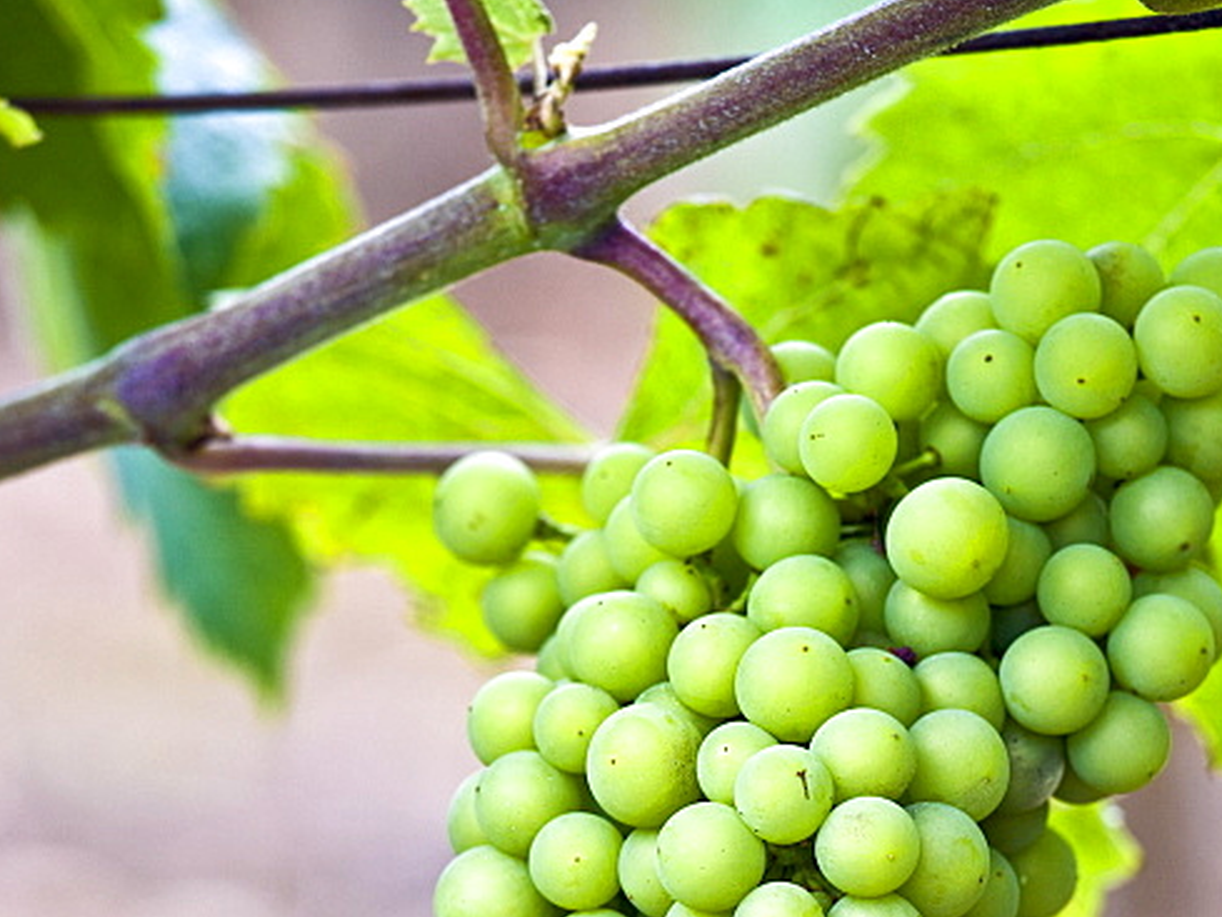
Camera distance of the green grape leaf located at (798,281)? 471 mm
nearer the camera? the small leaf located at (393,406) or the spot at pixel (890,855) the spot at pixel (890,855)
What's the distance to the spot at pixel (745,850) from the camera position? 387 mm
